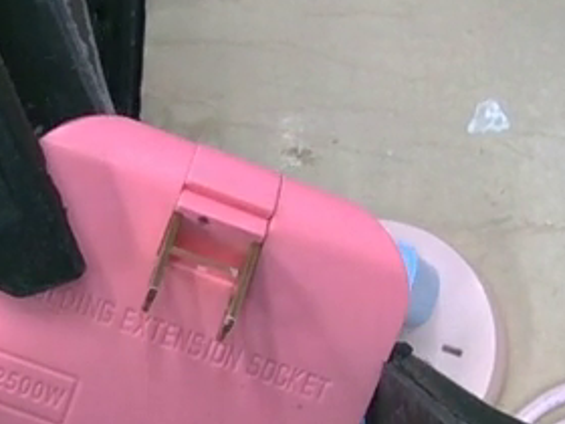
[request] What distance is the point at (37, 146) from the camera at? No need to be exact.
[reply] 12 centimeters
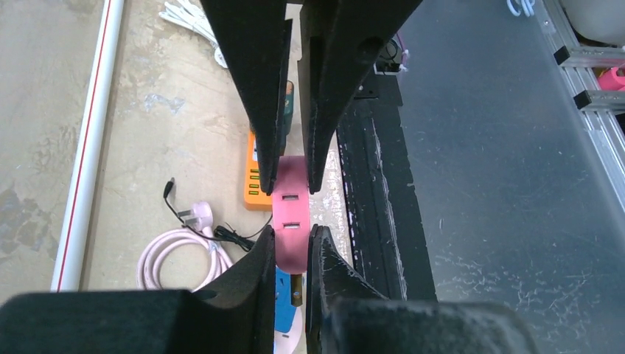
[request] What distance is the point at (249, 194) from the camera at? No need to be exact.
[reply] 42 centimeters
